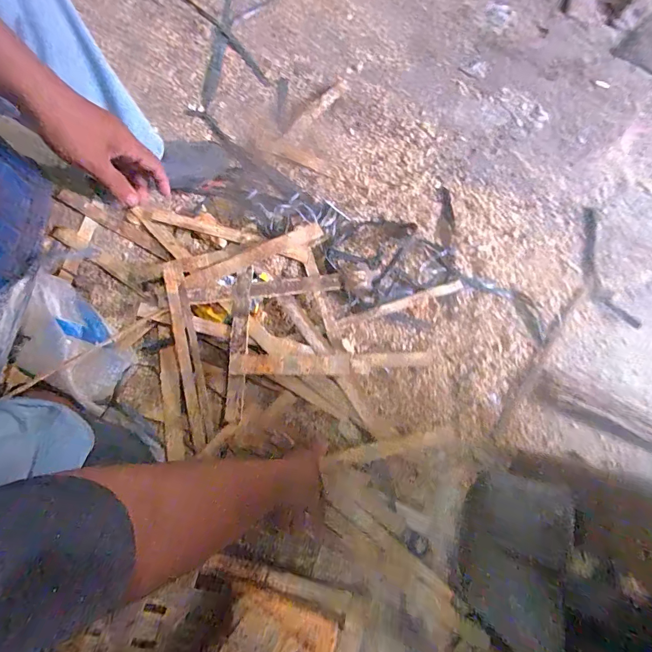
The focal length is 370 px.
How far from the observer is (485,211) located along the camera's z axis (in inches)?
32.47

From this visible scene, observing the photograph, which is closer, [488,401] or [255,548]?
[255,548]

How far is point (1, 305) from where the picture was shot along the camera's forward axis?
63.0 centimetres

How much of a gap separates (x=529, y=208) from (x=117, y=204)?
89.7cm

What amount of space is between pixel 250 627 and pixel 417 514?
1.021ft

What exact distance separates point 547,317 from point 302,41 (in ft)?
2.823

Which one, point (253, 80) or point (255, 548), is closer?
point (255, 548)

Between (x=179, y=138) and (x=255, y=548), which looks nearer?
(x=255, y=548)

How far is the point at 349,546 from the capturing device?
62.6cm

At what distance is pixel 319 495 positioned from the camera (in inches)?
25.24

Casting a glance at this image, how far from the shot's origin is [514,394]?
0.719 m

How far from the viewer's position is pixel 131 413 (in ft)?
2.192

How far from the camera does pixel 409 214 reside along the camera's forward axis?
80.2 centimetres

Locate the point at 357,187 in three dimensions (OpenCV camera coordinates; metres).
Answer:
(0.070, -0.306, 0.817)

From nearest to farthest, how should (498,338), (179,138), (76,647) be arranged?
1. (76,647)
2. (498,338)
3. (179,138)

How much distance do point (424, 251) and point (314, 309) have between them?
0.869 ft

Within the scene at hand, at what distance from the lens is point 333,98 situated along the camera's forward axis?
861mm

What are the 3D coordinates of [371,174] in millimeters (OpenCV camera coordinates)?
(104, -345, 842)

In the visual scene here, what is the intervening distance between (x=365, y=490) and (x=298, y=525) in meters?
0.128

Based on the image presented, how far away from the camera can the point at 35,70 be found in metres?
0.337

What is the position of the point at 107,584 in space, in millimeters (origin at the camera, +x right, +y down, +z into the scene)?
(-342, 405, 580)

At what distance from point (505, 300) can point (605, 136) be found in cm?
50.4

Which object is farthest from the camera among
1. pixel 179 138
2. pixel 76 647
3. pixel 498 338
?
pixel 179 138
